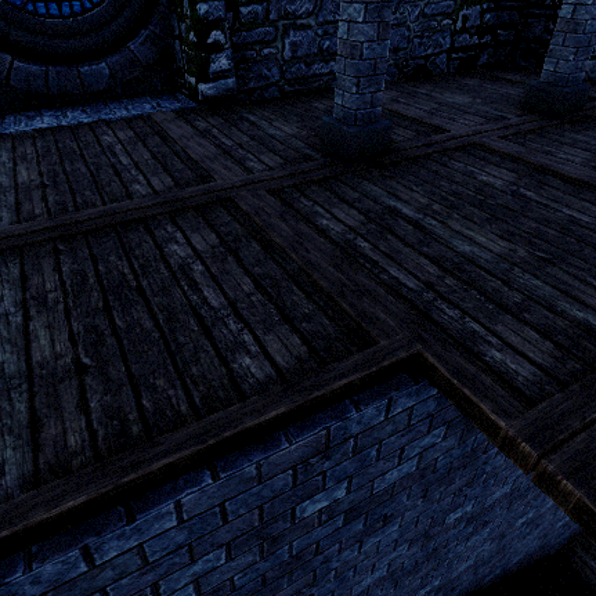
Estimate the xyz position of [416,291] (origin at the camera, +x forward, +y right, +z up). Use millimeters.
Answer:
(2868, 740, 63)

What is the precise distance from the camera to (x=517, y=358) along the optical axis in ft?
8.03

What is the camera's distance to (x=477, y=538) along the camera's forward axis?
16.7 ft

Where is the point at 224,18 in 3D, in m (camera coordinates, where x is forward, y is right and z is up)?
(5.32, -0.96, 3.65)

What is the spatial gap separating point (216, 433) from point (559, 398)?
1.58m

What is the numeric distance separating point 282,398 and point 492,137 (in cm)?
443

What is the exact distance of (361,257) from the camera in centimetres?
315

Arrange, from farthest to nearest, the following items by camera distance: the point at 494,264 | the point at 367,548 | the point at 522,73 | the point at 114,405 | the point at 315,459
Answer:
the point at 522,73 → the point at 367,548 → the point at 494,264 → the point at 315,459 → the point at 114,405

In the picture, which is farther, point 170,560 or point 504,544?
point 504,544

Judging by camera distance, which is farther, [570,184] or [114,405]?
[570,184]

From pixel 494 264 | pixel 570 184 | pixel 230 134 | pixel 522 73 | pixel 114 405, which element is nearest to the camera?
pixel 114 405

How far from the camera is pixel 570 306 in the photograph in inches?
110

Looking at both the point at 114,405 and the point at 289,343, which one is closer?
the point at 114,405

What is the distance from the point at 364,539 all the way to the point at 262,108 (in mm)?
5274

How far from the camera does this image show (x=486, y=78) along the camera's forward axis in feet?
25.2

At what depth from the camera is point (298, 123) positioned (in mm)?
5508

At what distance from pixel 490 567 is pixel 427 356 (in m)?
5.32

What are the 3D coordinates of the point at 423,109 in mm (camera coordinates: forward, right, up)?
(6068, 1751, 2662)

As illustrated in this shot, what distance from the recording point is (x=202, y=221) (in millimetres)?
3493

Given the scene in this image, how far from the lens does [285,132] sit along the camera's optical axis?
5.27 metres

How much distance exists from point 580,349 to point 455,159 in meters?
2.75

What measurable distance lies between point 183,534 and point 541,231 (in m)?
3.17

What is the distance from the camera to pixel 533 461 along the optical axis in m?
2.01
